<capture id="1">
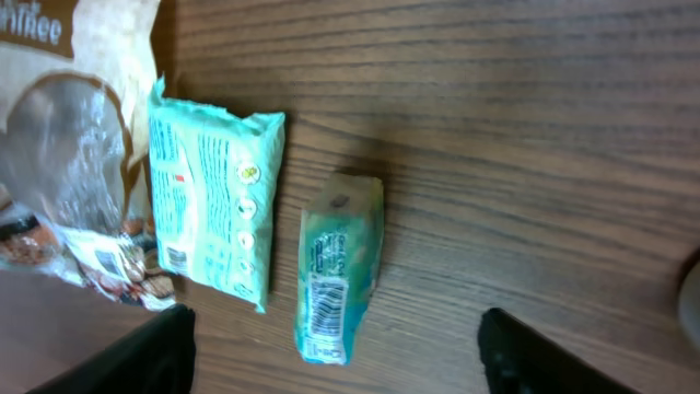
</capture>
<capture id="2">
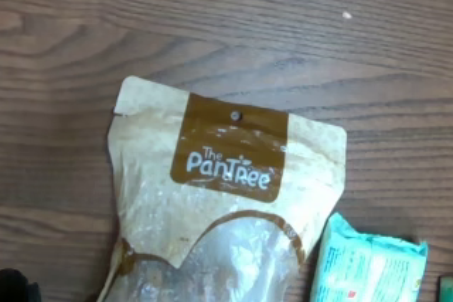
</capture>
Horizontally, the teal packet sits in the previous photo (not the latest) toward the left.
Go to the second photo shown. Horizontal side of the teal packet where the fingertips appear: left
